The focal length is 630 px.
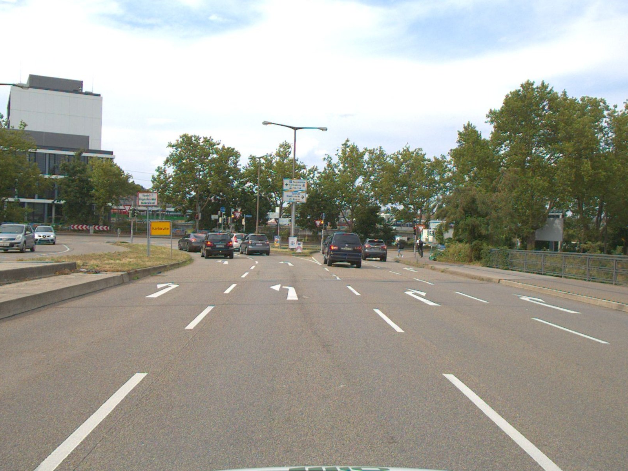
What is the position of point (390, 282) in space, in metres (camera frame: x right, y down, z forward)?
(2.52, 1.48, 20.84)

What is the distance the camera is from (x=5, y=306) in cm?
1050

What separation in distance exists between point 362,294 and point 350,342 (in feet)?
23.4

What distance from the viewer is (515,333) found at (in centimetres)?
1036

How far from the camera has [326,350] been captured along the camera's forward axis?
26.6 ft

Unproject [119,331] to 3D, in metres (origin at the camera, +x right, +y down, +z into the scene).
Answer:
(-2.84, 1.33, 9.24)

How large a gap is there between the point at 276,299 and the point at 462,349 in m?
6.32

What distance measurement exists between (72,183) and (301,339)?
76582 mm

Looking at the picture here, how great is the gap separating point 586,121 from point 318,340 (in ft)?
245

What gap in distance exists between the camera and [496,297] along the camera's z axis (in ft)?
56.2

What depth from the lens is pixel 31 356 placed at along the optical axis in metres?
7.28

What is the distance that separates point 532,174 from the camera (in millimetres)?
75631

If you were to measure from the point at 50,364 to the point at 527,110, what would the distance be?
77.4 meters

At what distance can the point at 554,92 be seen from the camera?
252 ft

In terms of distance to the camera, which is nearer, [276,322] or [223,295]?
[276,322]

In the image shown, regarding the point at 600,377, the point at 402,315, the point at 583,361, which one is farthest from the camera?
the point at 402,315

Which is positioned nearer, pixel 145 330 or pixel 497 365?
pixel 497 365

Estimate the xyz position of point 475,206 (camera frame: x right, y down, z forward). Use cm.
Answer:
(1070, -183, 4209)

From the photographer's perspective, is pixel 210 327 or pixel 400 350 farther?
pixel 210 327

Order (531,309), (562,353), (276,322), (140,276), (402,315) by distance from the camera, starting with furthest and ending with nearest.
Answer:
(140,276)
(531,309)
(402,315)
(276,322)
(562,353)

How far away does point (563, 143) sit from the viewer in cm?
7488

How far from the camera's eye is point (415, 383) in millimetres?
6457

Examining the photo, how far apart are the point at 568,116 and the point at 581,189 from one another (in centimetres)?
865
